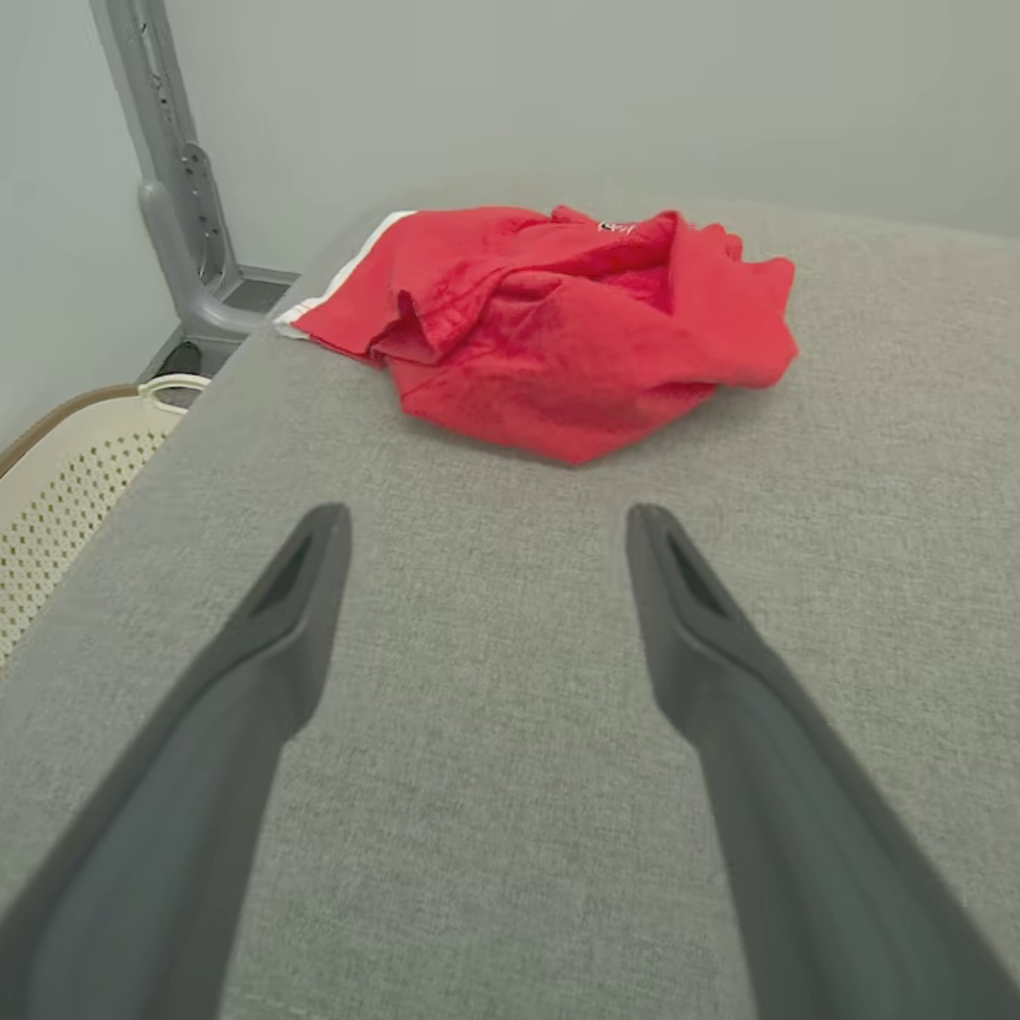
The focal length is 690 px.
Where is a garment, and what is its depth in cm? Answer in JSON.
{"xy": [556, 327], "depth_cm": 25.0}
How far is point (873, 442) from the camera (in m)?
0.28
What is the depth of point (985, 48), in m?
0.59
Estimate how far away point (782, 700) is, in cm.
7.2
